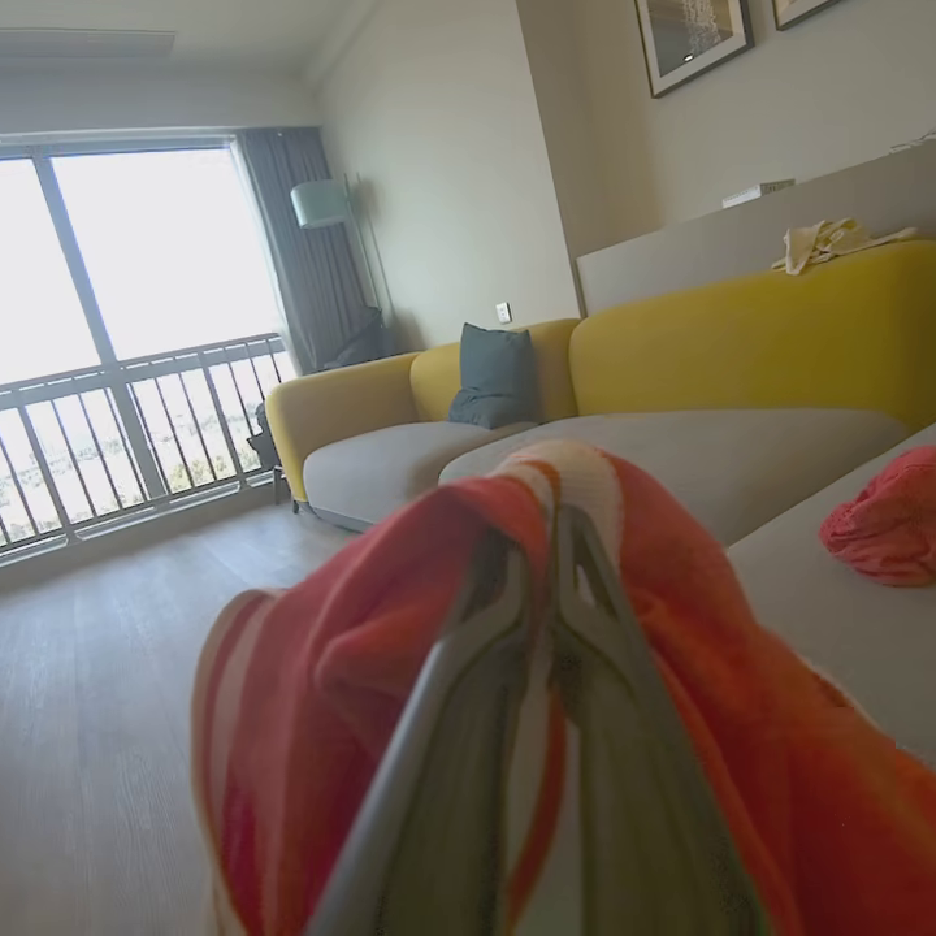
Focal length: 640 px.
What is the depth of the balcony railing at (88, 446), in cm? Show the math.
Real size ≈ 72.1 cm
Opposite edges: (72, 372), (105, 522)
Size in pixels = √((105 − 72)² + (522 − 372)²) = 154 px
Depth = focal length × real size ÷ size in pixels = 640 × 72.1 ÷ 154 = 299.6 cm
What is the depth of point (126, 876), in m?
0.94
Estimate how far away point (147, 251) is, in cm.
308.5
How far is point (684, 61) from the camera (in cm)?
203.3
